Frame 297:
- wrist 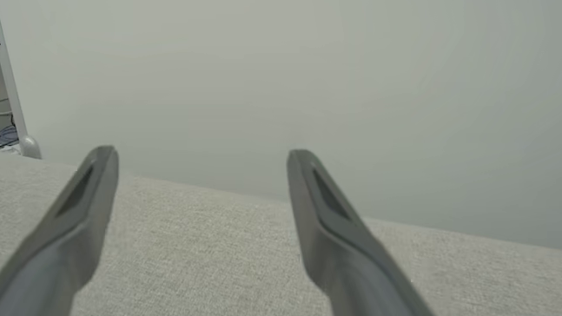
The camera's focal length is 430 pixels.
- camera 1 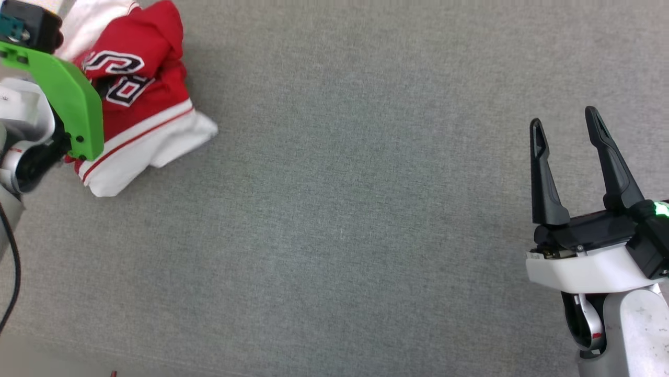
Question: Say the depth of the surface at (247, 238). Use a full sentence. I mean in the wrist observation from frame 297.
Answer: The z-distance from the camera to the surface at (247, 238) is 32.4 centimeters.

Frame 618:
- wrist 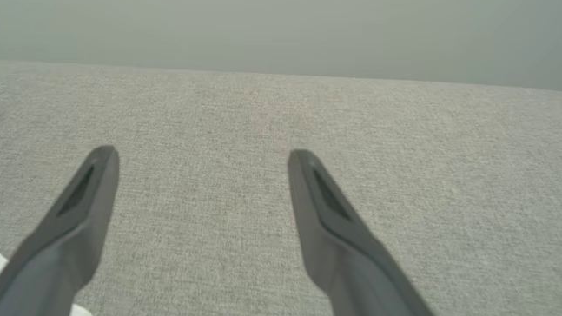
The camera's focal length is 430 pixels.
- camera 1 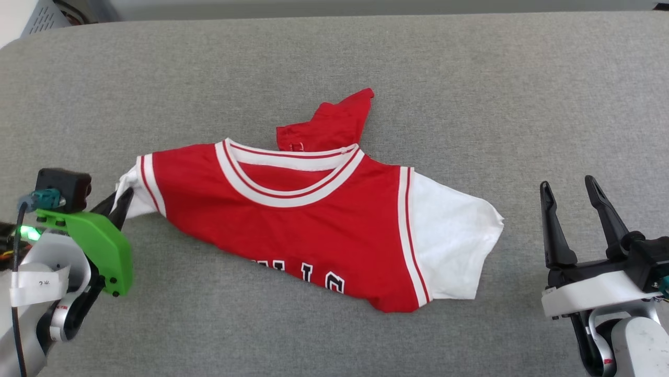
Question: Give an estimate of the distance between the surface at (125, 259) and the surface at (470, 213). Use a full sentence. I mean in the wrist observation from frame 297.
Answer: The surface at (125, 259) and the surface at (470, 213) sit about 43.8 centimeters from each other.

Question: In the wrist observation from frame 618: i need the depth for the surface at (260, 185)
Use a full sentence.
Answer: In camera coordinates, the surface at (260, 185) has a depth of 25.7 centimeters.

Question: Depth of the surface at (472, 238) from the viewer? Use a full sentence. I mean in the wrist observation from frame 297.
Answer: In camera coordinates, the surface at (472, 238) has a depth of 36.8 centimeters.

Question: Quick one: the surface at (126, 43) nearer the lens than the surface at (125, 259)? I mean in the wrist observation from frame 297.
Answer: Nope.

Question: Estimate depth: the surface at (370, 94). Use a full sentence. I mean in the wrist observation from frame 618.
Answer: Along the camera's viewing axis, the surface at (370, 94) is 37.9 centimeters out.

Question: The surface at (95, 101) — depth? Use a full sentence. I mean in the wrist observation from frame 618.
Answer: The camera sees the surface at (95, 101) at a depth of 31.2 centimeters.

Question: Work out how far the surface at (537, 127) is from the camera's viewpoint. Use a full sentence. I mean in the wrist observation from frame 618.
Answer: Seen from the camera, the surface at (537, 127) lies at a depth of 35.6 centimeters.

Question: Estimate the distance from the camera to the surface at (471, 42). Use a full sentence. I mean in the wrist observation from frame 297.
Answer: Along the camera's viewing axis, the surface at (471, 42) is 48.4 centimeters out.

